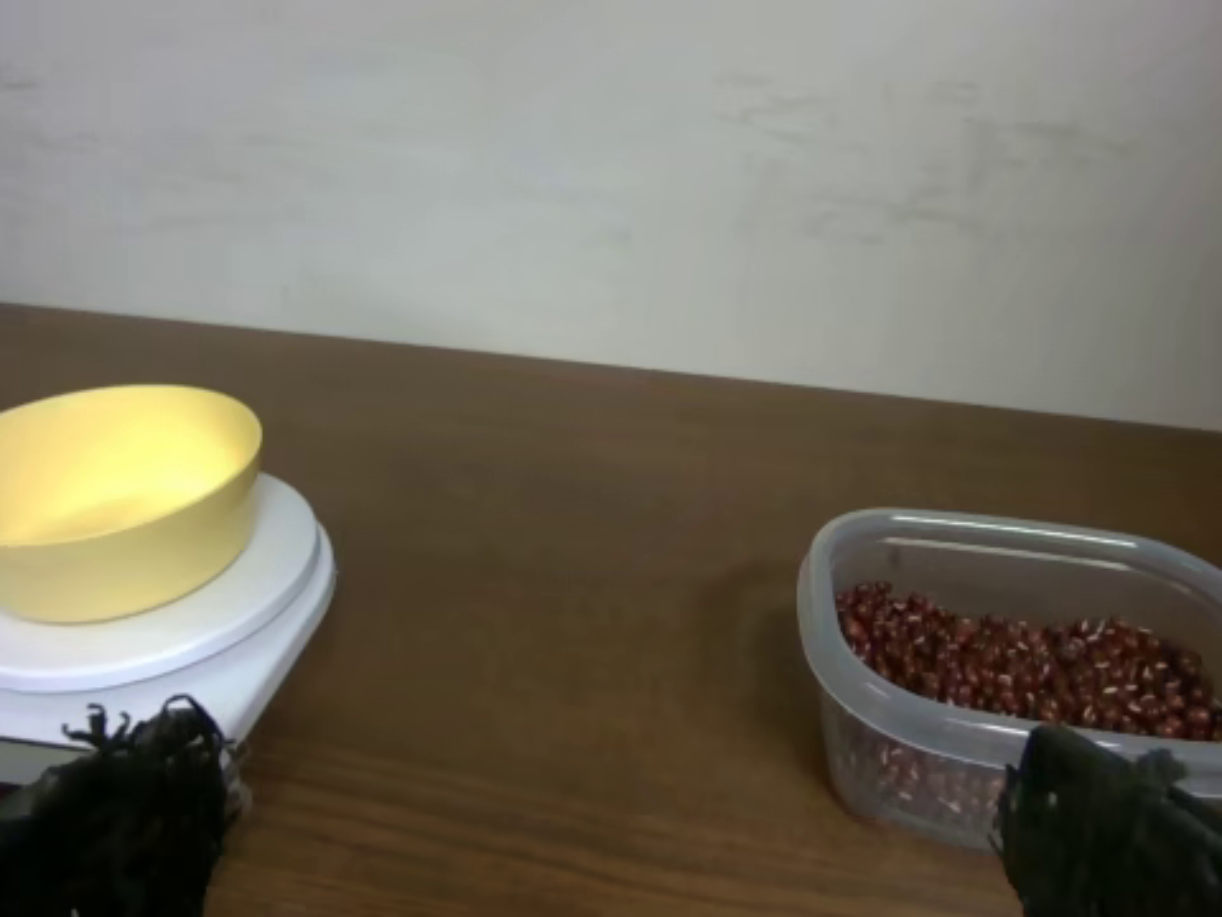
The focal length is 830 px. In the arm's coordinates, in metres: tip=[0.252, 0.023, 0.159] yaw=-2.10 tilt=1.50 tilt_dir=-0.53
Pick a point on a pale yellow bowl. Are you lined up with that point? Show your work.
Pale yellow bowl: at (80, 497)
Going straight down, the gripper lands: below the picture
Offset right in the picture ≈ -0.236 m
Offset up in the picture ≈ 0.239 m
Picture right, in the arm's axes = (cos(yaw), sin(yaw)) = (cos(-2.10), sin(-2.10)) = (-0.505, -0.863)
Picture up, in the arm's axes = (-sin(yaw), cos(yaw)) = (0.863, -0.505)
Move = offset right × picture right + offset up × picture up = -0.236 × (-0.505, -0.863) + 0.239 × (0.863, -0.505) = (0.325, 0.083) m
Goal = tip + move = (0.252, 0.023) + (0.325, 0.083) = (0.577, 0.106) m
Distance to move = √(0.325² + 0.083²) = 0.335 m
Lined up (within 0.02 m)? 0.335 ≥ 0.02, so no
